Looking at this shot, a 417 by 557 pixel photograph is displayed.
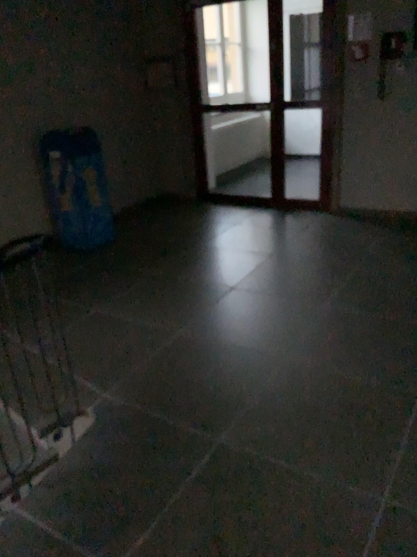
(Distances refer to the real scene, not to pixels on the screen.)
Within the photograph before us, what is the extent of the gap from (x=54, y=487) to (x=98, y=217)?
283 cm

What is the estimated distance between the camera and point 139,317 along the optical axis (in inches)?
123

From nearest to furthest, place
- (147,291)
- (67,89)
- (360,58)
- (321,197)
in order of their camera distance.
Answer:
(147,291) → (360,58) → (67,89) → (321,197)

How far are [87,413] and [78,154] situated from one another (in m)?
2.55

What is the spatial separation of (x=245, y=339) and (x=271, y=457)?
3.04 ft

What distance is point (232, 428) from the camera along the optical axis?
6.89 ft

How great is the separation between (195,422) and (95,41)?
420cm

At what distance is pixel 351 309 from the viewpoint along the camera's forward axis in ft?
9.79

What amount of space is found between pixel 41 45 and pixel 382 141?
323 centimetres

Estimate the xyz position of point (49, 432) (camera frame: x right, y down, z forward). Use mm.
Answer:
(-730, 742, 2180)

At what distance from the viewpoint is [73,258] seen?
423 cm

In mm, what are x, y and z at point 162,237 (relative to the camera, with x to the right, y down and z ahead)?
(-431, -339, 4543)

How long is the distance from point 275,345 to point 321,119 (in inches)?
114

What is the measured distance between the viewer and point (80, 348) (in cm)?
284

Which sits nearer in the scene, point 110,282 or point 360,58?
point 110,282

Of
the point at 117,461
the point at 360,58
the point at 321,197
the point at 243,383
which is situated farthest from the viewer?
the point at 321,197

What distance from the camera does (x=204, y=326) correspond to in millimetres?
2955

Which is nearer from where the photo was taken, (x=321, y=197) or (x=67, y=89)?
(x=67, y=89)

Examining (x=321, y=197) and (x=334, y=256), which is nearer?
(x=334, y=256)

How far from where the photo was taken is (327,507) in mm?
1682

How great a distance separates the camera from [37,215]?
4418 mm

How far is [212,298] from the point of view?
3297mm

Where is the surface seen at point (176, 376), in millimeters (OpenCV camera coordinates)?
(-168, 551, 2498)
